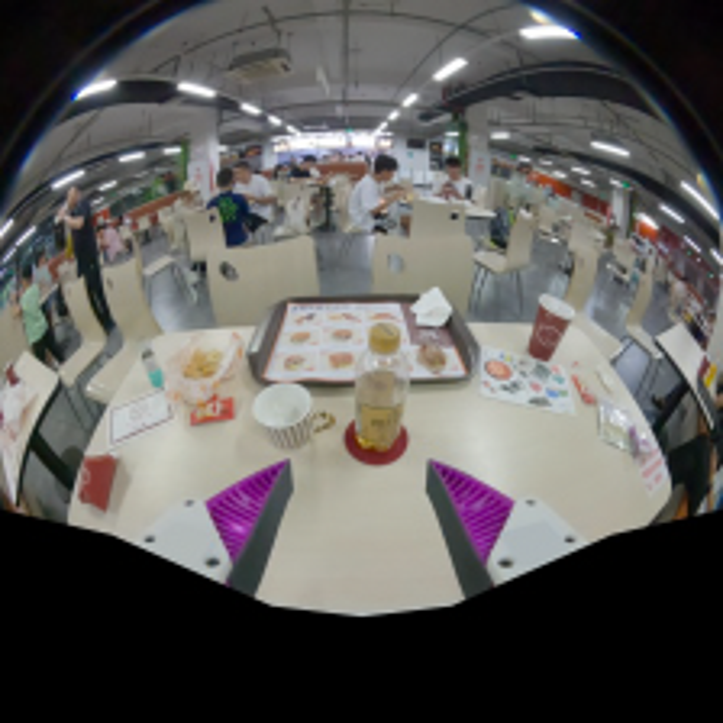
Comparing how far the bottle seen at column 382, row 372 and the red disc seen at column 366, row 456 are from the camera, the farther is the red disc.
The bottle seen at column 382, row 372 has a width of 54 mm.
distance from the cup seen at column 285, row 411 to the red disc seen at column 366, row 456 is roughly 134 mm
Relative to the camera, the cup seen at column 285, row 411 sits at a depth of 398 mm.
